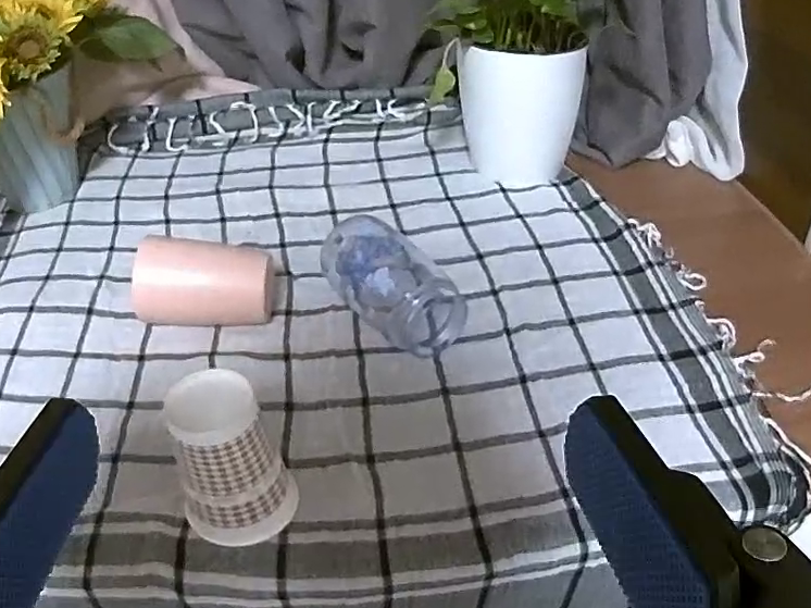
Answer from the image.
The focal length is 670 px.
Would you mind estimating how wide the white plant pot at (516, 101) is?
Options: 30 millimetres | 121 millimetres | 60 millimetres
121 millimetres

From this vantage point, how far off is the white potted plant at (523, 23)?
Options: 1270 millimetres | 2502 millimetres | 644 millimetres
644 millimetres

Roughly how far is the white plant pot at (516, 101) from the sunflower pot at (34, 160) in the actual scene?
Options: 525 millimetres | 1604 millimetres | 918 millimetres | 301 millimetres
525 millimetres

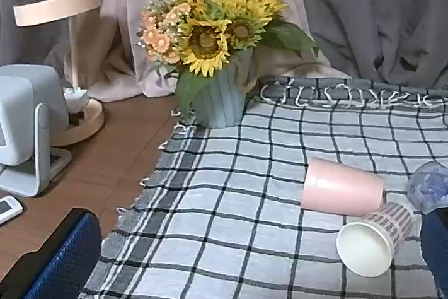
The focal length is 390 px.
Would you mind estimating how wide the pink cup at (333, 189) is?
Options: 66 millimetres | 193 millimetres | 113 millimetres
66 millimetres

From this vantage point, how far off is the pink cup at (333, 189)?
Options: 493 millimetres | 974 millimetres | 250 millimetres | 1922 millimetres
493 millimetres

Roughly how far is the pink cup at (333, 189) from the lamp at (63, 4) in the actual scene?
Options: 534 millimetres | 753 millimetres | 1500 millimetres | 1063 millimetres
534 millimetres

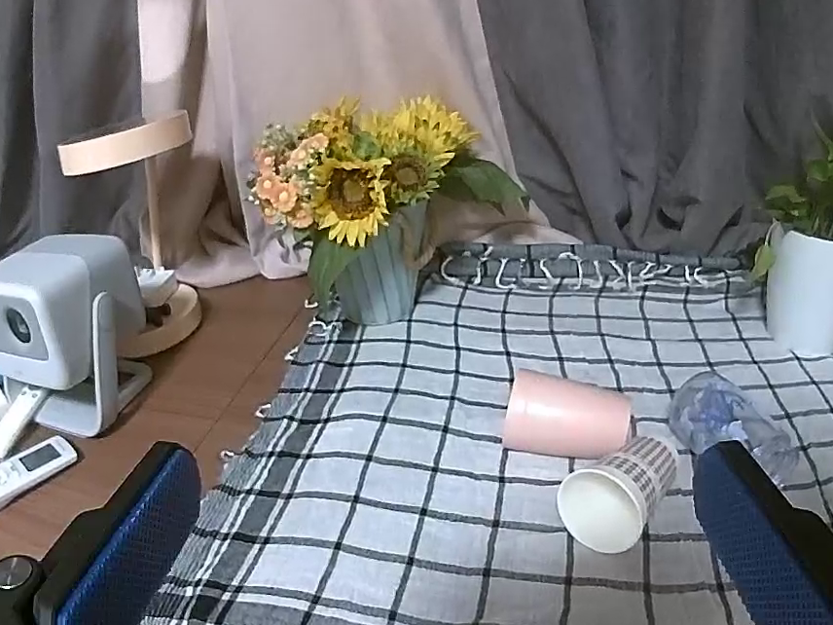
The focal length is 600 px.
From this vantage point, how far off is the white potted plant at (818, 250)?
Options: 1009 millimetres | 574 millimetres | 326 millimetres | 185 millimetres
574 millimetres

Roughly how far is the checked cloth at (380, 579) from the pink cup at (553, 417) in the actual scene?
Options: 124 millimetres | 197 millimetres | 79 millimetres | 50 millimetres
197 millimetres

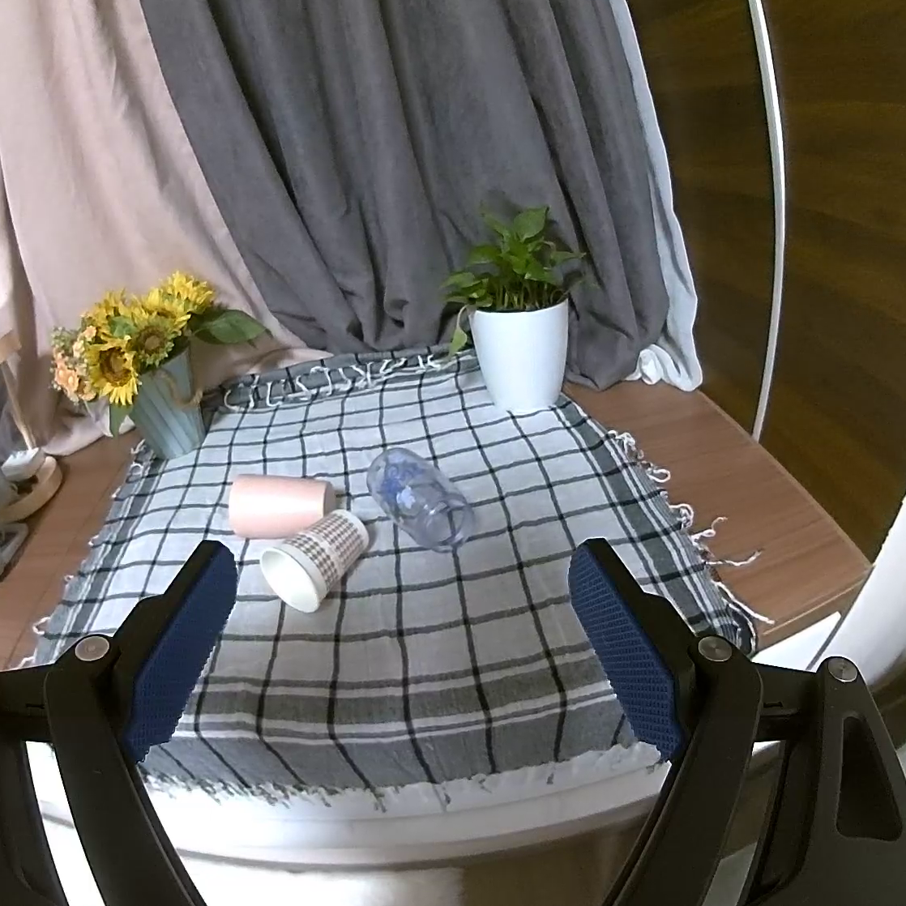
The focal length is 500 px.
From this vantage point, how far off is the pink cup at (266, 507)?
Options: 1113 millimetres | 511 millimetres
511 millimetres

Roughly how far is the white plant pot at (518, 347) from the pink cup at (266, 507) in the actual scene?
Options: 371 millimetres | 1041 millimetres | 622 millimetres
371 millimetres

